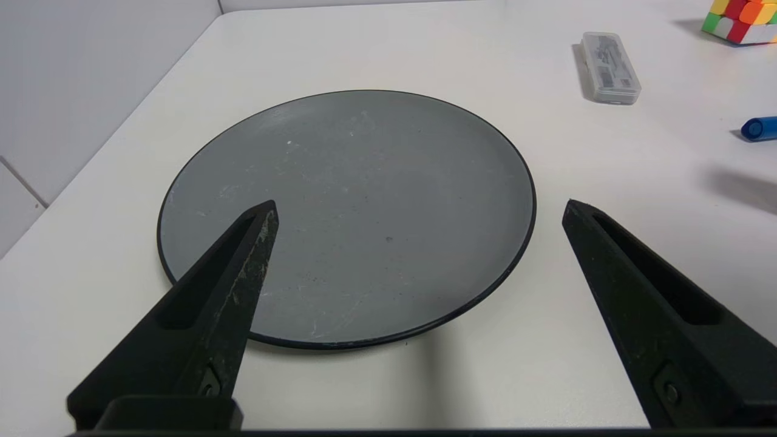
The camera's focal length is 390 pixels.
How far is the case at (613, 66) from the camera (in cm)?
37.2
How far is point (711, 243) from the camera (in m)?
0.23
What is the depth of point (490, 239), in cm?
21.9
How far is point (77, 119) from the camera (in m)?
0.30
